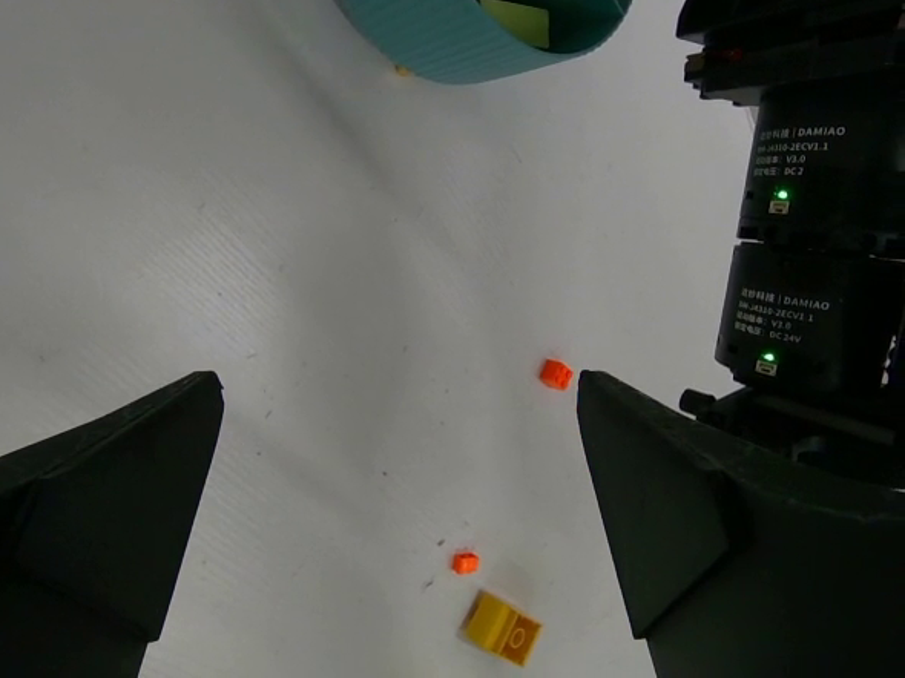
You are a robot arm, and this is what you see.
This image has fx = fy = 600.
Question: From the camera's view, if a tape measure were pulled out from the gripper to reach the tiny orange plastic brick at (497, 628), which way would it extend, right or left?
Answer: Right.

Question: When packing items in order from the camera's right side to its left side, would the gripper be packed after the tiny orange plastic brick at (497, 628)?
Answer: Yes.

